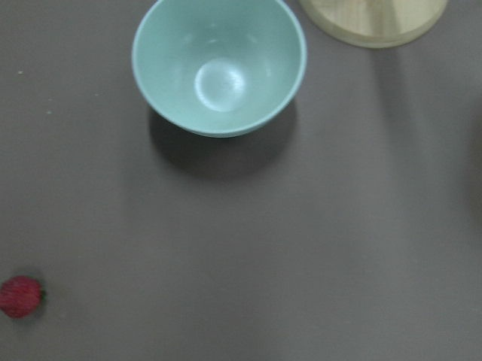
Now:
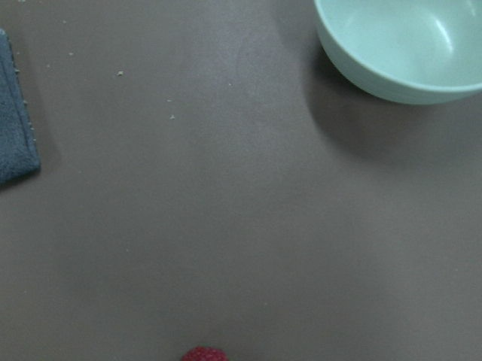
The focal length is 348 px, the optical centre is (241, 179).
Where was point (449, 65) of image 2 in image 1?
[251, 106]
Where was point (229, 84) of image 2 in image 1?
[99, 93]
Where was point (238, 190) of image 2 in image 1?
[85, 173]
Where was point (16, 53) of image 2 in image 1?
out of view
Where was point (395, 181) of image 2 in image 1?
[197, 185]
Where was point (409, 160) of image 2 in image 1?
[212, 172]
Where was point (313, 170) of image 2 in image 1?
[142, 167]
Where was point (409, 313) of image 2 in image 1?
[178, 279]
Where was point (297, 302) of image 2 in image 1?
[104, 258]
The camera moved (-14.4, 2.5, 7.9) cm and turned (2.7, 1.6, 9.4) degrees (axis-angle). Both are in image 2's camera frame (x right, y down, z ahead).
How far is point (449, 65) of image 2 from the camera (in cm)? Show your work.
Same point in image 1: (251, 106)
Lens distortion: small
Without the rotation = (251, 106) rotated by (-2.7, -1.6, -9.4) degrees = (231, 123)
Parallax in x = 231 - 449 = -218 px
Pixels from centre = 231 - 241 = -10 px
Depth = (focal length × move right - pixels from centre × move ahead) / parallax = (348 × (-14.4) - (-10) × 7.9) / (-218) = (-5011.2 - (-79)) / (-218) = -4932.2 / (-218) = 22.6 cm
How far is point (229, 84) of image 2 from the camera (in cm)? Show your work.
Same point in image 1: (99, 93)
Lens distortion: small
Without the rotation = (99, 93) rotated by (-2.7, -1.6, -9.4) degrees = (78, 134)
Parallax in x = 78 - 229 = -151 px
Pixels from centre = 78 - 241 = -163 px
Depth = (focal length × move right - pixels from centre × move ahead) / parallax = (348 × (-14.4) - (-163) × 7.9) / (-151) = (-5011.2 - (-1287.7)) / (-151) = -3723.5 / (-151) = 24.7 cm
